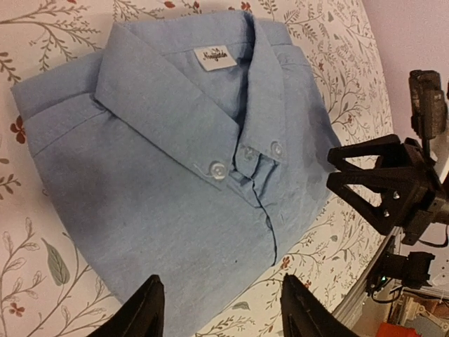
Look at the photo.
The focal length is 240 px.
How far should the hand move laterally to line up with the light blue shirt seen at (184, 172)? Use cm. 2.4 centimeters left
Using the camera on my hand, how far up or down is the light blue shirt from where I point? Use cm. 2.0 centimeters up
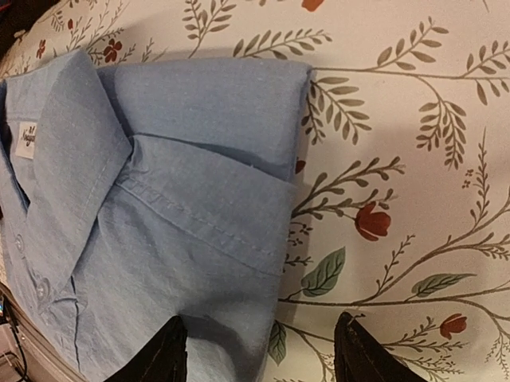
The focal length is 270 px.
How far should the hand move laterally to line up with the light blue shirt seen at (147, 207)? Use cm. 4.1 centimeters left
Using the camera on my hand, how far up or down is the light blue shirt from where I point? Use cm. 4.1 centimeters up
